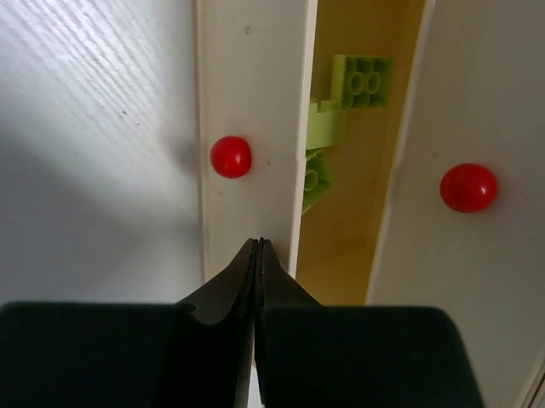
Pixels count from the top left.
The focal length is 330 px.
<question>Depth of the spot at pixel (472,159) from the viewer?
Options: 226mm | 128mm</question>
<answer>128mm</answer>
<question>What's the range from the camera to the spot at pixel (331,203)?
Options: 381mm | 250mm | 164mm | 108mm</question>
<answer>250mm</answer>
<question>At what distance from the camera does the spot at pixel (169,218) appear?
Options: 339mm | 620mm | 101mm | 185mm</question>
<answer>185mm</answer>
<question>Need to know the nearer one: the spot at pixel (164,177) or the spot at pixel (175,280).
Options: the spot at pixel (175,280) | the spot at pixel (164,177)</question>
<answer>the spot at pixel (164,177)</answer>
